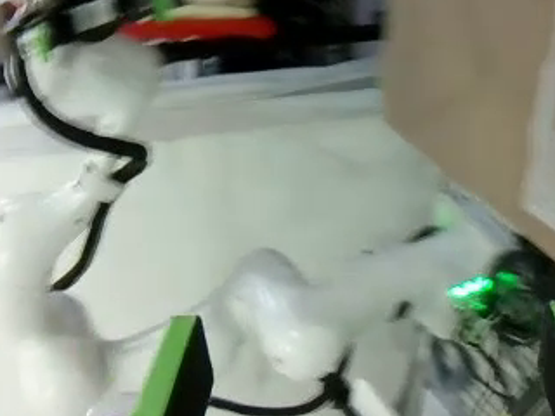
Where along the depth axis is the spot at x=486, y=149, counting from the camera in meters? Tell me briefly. The camera is 0.73 m from the spot at x=486, y=149.
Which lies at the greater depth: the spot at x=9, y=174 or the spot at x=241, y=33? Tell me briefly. The spot at x=241, y=33 is further away.
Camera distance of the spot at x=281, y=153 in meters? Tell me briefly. About 1.98 m from the camera.
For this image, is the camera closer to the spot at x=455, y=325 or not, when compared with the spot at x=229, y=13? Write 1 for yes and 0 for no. 1
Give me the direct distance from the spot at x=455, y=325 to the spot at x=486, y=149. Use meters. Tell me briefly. I get 0.35 m.
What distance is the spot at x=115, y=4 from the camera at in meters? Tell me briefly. That's 0.50 m.
